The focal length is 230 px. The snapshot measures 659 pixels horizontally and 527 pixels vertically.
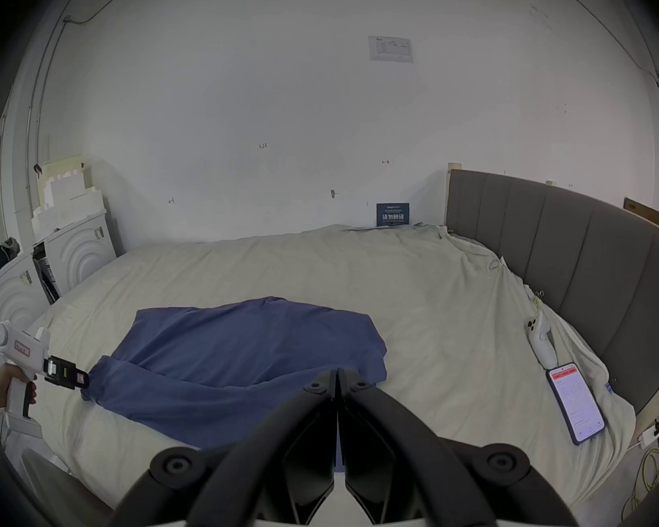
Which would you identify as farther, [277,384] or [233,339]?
[233,339]

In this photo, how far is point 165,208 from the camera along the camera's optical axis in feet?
3.843

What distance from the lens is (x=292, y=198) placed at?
3.762ft

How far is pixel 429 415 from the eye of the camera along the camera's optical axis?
0.864 ft

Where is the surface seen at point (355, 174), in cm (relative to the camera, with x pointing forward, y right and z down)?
(108.8, 12.9, -45.0)

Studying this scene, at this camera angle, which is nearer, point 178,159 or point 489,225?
point 489,225

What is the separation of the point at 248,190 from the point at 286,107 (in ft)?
1.548

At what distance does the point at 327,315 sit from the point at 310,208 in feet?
2.686

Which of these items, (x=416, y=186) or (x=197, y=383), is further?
(x=416, y=186)

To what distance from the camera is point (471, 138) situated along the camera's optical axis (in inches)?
37.73

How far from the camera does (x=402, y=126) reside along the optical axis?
38.31 inches

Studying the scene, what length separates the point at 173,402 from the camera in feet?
0.948

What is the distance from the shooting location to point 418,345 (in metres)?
0.390

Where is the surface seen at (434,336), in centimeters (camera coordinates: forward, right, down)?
(40.2, 20.6, 14.3)

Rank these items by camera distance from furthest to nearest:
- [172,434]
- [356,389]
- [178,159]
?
[178,159]
[172,434]
[356,389]

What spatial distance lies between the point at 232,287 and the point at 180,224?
0.900m

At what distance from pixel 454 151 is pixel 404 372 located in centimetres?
115.6

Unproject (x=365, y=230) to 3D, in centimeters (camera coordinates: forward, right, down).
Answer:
(107.7, 17.4, -16.0)

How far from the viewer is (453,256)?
2.225 feet

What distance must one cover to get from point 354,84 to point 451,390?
1.243m

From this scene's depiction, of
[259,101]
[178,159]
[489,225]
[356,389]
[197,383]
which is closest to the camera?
[356,389]

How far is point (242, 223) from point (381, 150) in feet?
2.730

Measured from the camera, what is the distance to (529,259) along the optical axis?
45.6 cm
